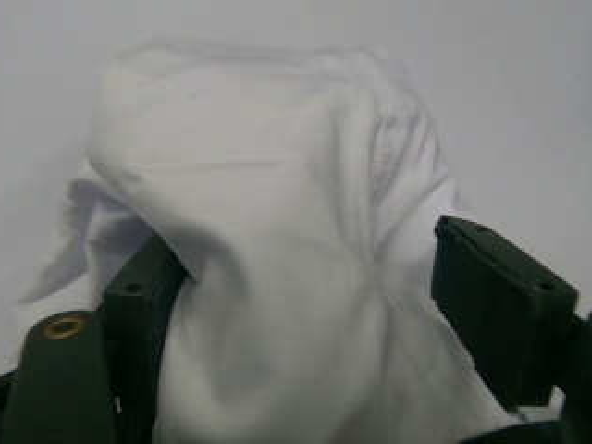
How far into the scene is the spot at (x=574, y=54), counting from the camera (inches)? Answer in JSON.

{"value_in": 9}

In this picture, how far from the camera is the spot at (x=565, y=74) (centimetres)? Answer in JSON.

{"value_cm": 22}

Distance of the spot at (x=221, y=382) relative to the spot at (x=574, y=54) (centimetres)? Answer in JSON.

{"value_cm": 26}

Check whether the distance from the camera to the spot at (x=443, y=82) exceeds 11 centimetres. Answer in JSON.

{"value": true}

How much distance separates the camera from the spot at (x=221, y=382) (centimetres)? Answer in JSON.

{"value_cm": 7}

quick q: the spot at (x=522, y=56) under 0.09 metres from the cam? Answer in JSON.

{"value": false}

